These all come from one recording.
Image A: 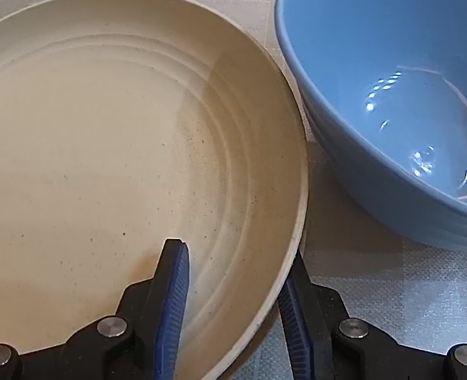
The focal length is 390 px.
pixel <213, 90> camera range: 16cm.
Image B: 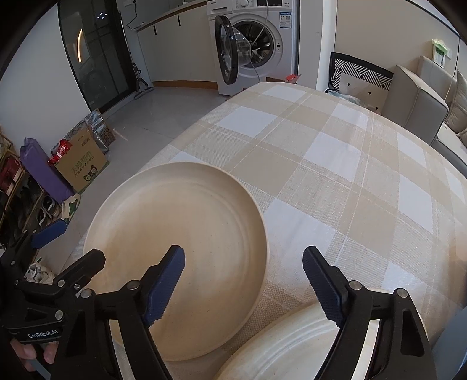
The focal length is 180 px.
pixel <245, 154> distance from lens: 23cm.
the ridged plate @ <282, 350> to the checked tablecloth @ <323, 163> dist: 21cm.
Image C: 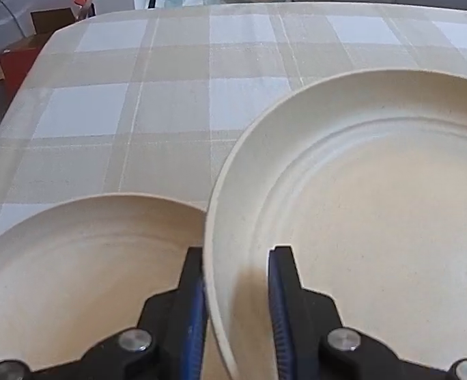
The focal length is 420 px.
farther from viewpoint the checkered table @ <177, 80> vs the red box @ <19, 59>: The red box.
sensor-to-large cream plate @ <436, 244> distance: 15cm.
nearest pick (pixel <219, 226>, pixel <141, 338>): Pixel <141, 338>.
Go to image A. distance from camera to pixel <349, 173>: 12cm.
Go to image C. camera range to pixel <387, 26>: 47cm.
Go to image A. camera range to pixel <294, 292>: 10cm.
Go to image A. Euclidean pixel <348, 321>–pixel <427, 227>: 5cm.
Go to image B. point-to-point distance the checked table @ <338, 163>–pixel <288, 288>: 17cm.
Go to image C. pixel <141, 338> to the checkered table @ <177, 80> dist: 33cm.
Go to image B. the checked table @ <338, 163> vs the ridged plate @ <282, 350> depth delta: 12cm.
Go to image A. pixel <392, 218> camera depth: 12cm.
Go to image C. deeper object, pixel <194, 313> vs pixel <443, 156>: Pixel <443, 156>.
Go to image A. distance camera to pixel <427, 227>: 11cm.
